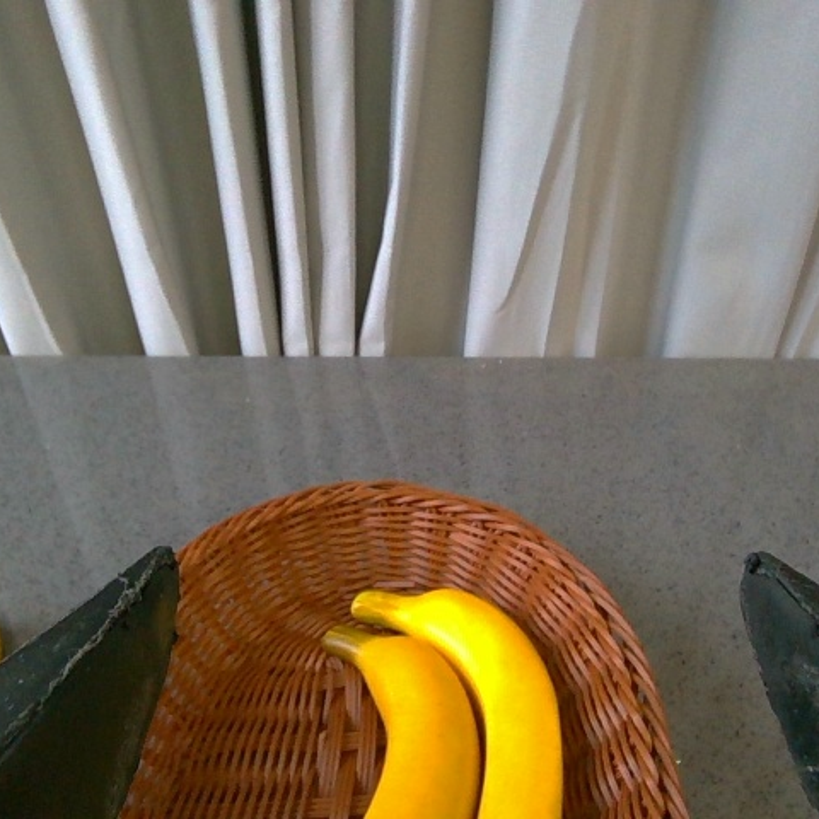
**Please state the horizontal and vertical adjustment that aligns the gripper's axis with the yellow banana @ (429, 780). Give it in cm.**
Right by 0.1 cm and down by 17.4 cm

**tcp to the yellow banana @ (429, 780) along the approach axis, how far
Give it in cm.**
7.5 cm

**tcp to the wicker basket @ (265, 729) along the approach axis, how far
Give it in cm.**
12.5 cm

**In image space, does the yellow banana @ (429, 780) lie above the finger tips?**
No

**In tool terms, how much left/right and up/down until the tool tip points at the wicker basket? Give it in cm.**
Left by 7.4 cm and down by 21.6 cm

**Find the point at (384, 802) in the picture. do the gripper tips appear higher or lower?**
Higher

